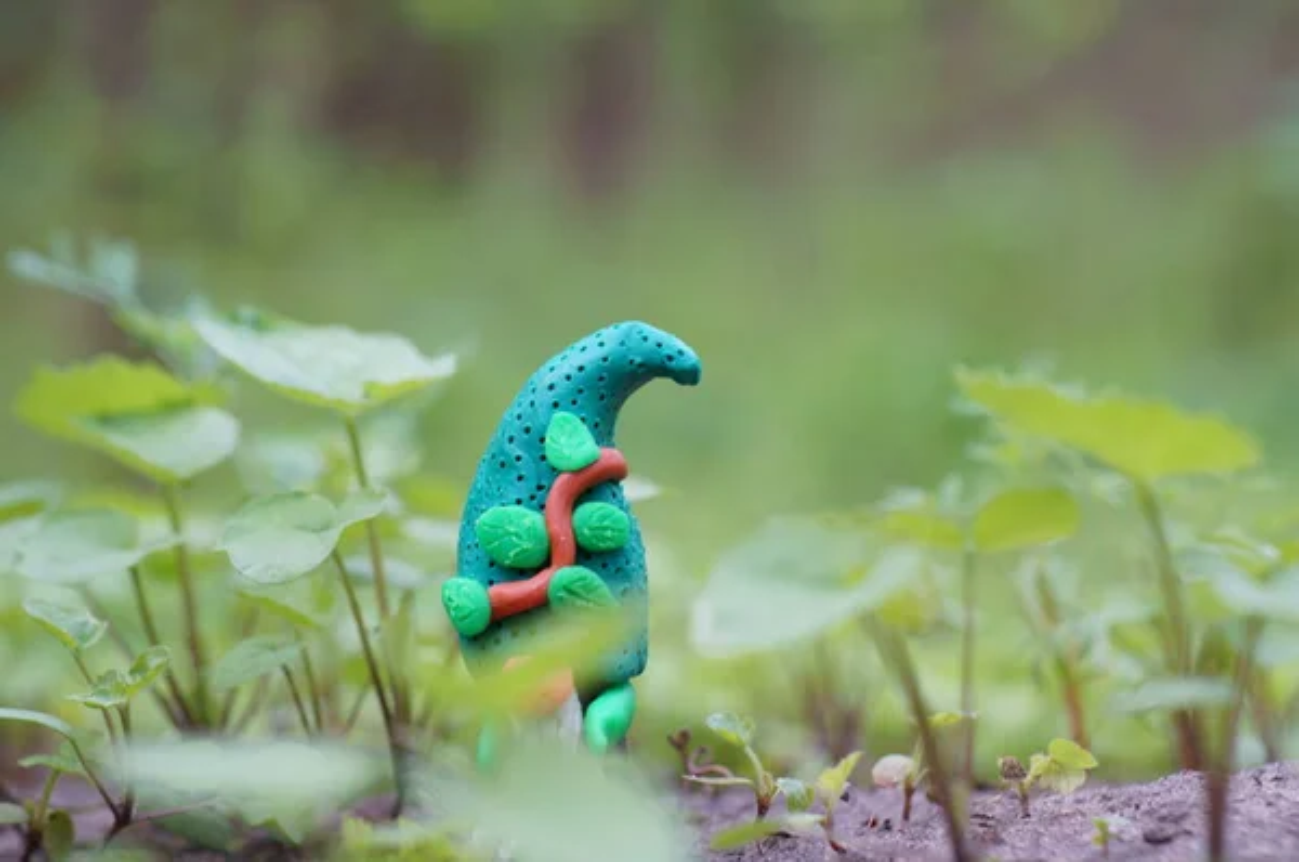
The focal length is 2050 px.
What's the depth of the broad green leaf @ (1116, 427) in this frame? (Unit: inches)
Answer: 10.6 inches.
What's the depth of the clay figurine @ (563, 523) in this frame? (Unit: inches)
Answer: 11.4 inches.
What's the depth of the teal body @ (531, 477) in this frame? (Unit: inches)
Answer: 11.6 inches.
What's the depth of the green seedling @ (1048, 769) in this frame? (Unit: inches)
Answer: 11.3 inches.
What's the depth of the plant stem @ (1172, 622) in this frame? (Unit: inches)
Answer: 12.5 inches.
What's the depth of the spot at (1051, 603) in this frame? (Unit: inches)
Answer: 14.4 inches.
Given the spot at (265, 559) and the spot at (111, 412), return the one farther from the camera.
Answer: The spot at (111, 412).
